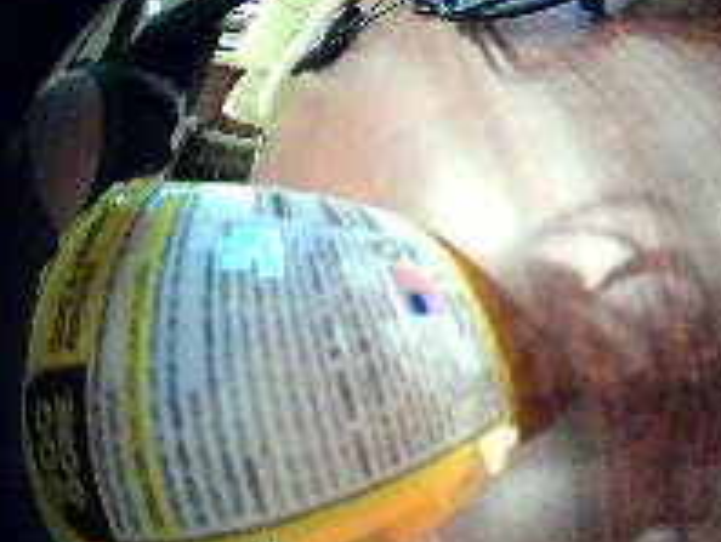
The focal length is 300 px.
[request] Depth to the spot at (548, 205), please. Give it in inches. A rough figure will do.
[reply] It's about 3 inches away.
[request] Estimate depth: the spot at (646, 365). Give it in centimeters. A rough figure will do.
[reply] Approximately 5 centimeters.
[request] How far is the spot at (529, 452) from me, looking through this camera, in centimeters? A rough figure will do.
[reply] Looks like 7 centimeters.
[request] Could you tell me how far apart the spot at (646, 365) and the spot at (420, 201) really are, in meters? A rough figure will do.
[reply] approx 0.11 meters
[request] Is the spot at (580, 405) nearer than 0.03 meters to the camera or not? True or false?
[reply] false
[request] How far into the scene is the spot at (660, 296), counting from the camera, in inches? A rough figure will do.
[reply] Estimated at 2 inches.
